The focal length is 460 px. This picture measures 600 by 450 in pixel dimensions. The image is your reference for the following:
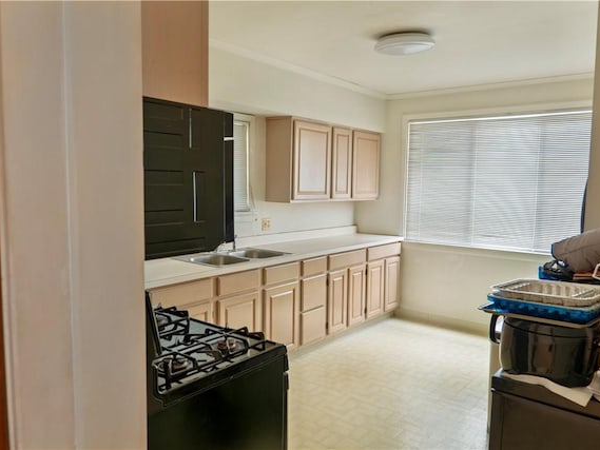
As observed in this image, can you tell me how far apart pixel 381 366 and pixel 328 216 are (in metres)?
1.82

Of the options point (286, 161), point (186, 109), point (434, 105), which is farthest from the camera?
point (434, 105)

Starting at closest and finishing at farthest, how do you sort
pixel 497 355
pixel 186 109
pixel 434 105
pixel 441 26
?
pixel 186 109 → pixel 497 355 → pixel 441 26 → pixel 434 105

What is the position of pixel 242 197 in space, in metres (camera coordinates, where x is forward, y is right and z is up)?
(3.99, -0.50, 0.24)

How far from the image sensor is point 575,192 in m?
4.04

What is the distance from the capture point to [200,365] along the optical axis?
134cm

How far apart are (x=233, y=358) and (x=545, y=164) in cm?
380

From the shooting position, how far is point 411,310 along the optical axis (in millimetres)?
4996

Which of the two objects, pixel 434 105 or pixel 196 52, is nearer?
pixel 196 52

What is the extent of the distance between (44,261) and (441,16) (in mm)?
2716

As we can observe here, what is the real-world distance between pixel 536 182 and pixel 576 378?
138 inches

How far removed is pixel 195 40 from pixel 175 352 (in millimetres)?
912

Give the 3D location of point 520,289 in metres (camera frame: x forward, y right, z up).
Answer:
(1.32, 0.63, -0.18)

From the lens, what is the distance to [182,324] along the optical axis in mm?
1681

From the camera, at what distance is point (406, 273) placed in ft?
16.5

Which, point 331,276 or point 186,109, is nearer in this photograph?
point 186,109

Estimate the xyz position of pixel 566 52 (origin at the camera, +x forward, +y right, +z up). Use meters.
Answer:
(3.31, 1.92, 1.25)

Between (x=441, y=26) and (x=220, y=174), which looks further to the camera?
(x=441, y=26)

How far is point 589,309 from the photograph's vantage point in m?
1.12

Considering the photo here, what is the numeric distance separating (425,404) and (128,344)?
9.45 ft

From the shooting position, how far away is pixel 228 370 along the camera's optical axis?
1352mm

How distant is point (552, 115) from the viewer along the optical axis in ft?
13.5

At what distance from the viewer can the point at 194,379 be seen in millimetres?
1267
